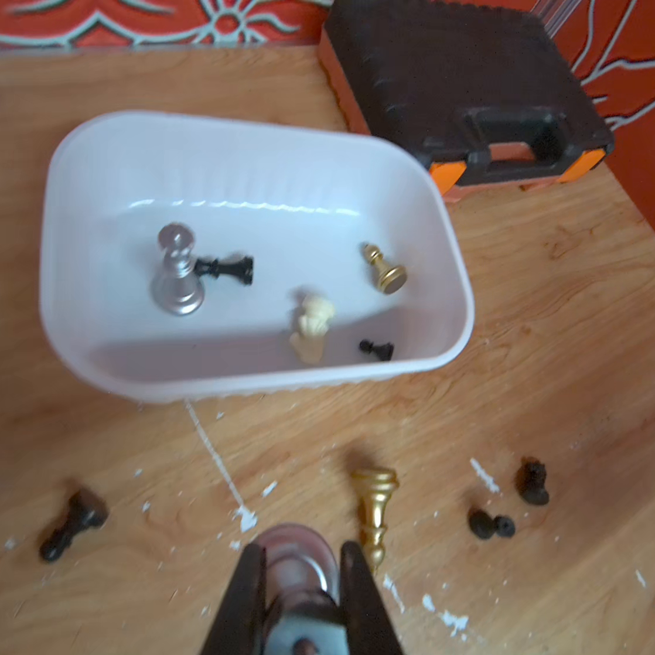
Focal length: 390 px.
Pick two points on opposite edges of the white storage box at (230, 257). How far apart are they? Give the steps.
Actual span ~ 24.4 cm
Endpoints: (40, 257), (462, 257)
Apparent span = 462 - 40 = 422 px
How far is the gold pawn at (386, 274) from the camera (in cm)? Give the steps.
Actual span ~ 3.9 cm
Endpoints: (363, 256), (401, 286)
Apparent span = sqrt((401 - 363)**2 + (286 - 256)**2) = 48 px
Distance from the camera = focal length * actual span / apparent span = 390 * 3.9 / 48 = 31.7 cm
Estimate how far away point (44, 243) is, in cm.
19.1
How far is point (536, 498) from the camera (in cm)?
28.1
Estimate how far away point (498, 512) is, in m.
0.279
